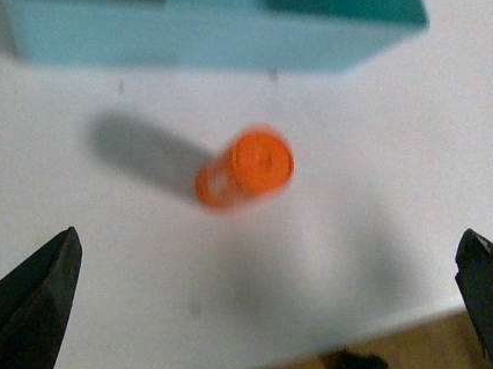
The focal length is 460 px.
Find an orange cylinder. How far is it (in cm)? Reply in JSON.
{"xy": [255, 165], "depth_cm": 26.2}
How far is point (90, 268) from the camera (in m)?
0.31
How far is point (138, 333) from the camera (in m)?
0.30
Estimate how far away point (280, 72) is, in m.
0.40
